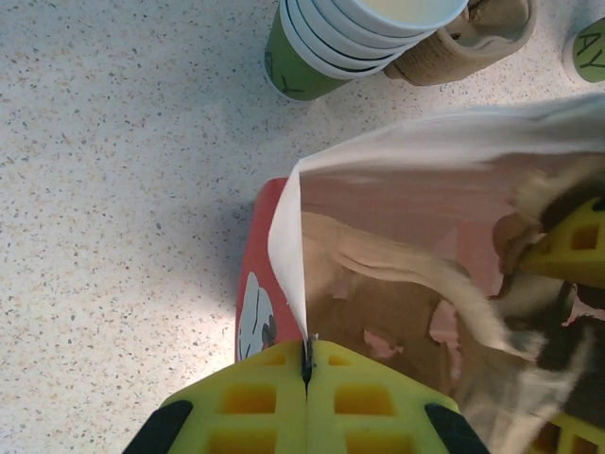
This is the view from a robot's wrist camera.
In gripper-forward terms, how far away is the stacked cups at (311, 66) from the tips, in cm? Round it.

About 20 centimeters.

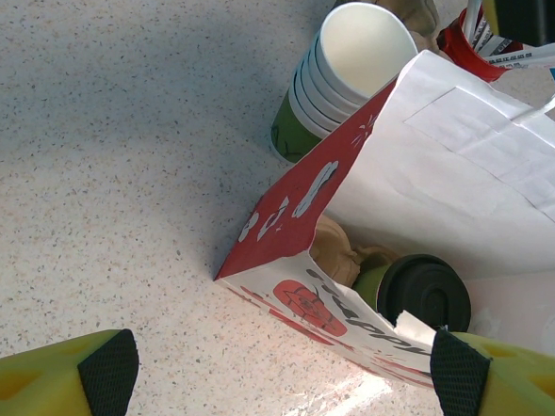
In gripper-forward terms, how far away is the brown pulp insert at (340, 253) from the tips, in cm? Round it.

About 25 centimeters.

